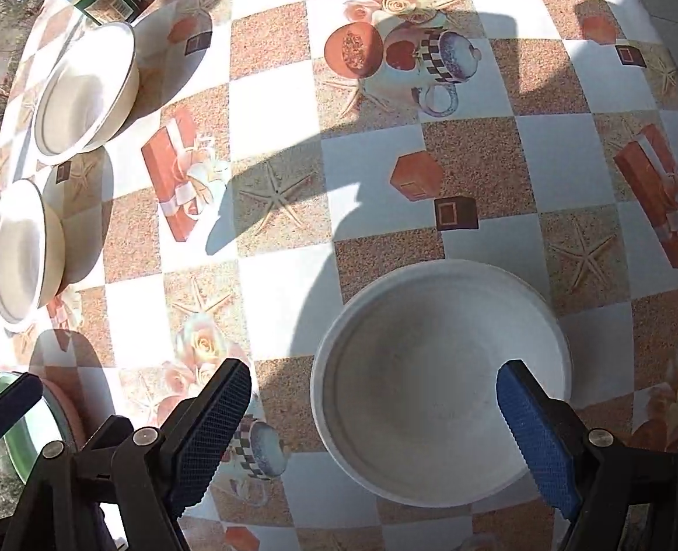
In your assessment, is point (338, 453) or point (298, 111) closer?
point (338, 453)

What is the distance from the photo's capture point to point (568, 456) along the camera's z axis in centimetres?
5.9

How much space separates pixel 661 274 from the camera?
0.171 m

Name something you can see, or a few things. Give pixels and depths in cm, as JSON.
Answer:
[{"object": "white plate", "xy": [427, 393], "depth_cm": 19.4}, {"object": "checkered table", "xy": [370, 170], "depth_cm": 21.1}]

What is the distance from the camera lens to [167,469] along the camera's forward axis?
6.5cm

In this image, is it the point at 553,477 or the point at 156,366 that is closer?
the point at 553,477

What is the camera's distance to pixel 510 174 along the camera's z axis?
0.195m

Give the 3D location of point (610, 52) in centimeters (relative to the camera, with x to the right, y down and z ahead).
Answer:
(20.1, -17.0, 17.7)

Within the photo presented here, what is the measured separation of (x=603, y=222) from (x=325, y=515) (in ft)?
0.883

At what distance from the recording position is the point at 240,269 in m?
0.224

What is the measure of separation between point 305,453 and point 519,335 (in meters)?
0.151

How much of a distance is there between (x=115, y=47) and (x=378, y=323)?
0.306 metres

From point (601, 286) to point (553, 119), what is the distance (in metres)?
0.112

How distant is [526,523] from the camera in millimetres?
185

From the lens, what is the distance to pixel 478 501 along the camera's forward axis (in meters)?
0.193

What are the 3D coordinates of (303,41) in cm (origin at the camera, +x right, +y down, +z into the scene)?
(-2.9, -16.6, 21.9)

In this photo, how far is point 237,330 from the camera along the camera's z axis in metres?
0.224
